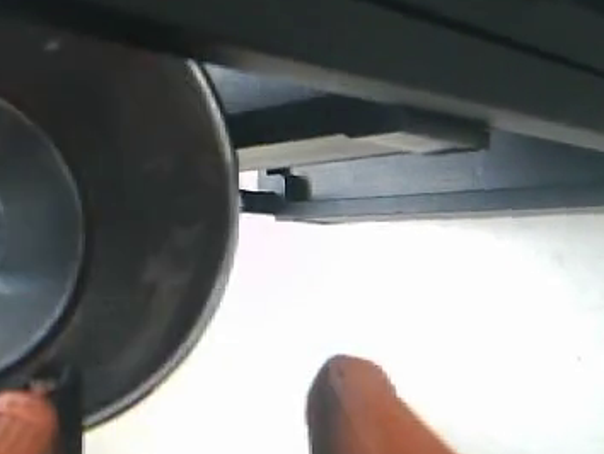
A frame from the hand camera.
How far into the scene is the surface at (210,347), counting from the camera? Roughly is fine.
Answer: roughly 46 cm
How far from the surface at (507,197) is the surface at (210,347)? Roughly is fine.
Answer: roughly 21 cm
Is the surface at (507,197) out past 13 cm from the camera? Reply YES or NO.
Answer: YES
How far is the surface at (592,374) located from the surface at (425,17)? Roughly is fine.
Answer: roughly 22 cm
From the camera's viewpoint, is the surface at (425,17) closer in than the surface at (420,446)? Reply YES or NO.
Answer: NO
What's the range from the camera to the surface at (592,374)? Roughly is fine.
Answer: roughly 31 cm
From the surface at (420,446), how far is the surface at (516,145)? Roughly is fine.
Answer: roughly 24 cm
